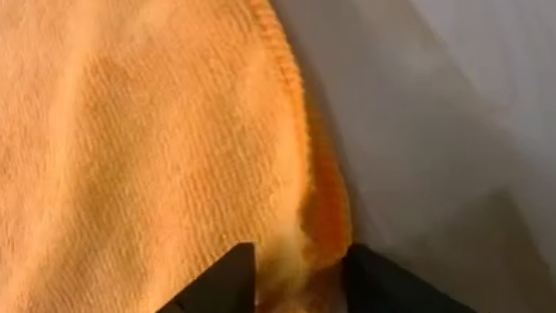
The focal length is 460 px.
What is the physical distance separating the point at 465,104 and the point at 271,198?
1.97 inches

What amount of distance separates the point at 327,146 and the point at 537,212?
0.048m

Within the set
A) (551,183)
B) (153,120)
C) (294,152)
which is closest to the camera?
(551,183)

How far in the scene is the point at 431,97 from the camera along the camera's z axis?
107 millimetres

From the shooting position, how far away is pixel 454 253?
0.325 ft

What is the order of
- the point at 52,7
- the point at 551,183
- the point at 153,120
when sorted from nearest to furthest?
1. the point at 551,183
2. the point at 153,120
3. the point at 52,7

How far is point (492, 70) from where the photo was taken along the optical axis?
102mm

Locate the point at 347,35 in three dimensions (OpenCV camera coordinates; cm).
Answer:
(1.8, -3.0, 11.8)

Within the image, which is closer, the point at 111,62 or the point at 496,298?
the point at 496,298

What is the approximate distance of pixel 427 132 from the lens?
0.106 metres

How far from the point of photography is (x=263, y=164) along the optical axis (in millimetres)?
118

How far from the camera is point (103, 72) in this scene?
14.5 cm

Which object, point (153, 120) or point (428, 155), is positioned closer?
point (428, 155)

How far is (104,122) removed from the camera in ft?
0.464

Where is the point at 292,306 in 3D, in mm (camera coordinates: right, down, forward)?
(3, 36, 107)

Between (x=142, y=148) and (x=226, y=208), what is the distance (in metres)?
0.036

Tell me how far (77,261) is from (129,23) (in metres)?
0.076

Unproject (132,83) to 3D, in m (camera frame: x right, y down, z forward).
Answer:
(-0.045, -0.022, 0.140)

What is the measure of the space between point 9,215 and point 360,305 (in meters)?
0.128

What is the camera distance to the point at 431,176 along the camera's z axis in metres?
0.104

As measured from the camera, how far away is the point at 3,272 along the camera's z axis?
148mm

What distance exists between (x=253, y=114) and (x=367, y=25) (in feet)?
0.119

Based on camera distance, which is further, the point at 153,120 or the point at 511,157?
the point at 153,120
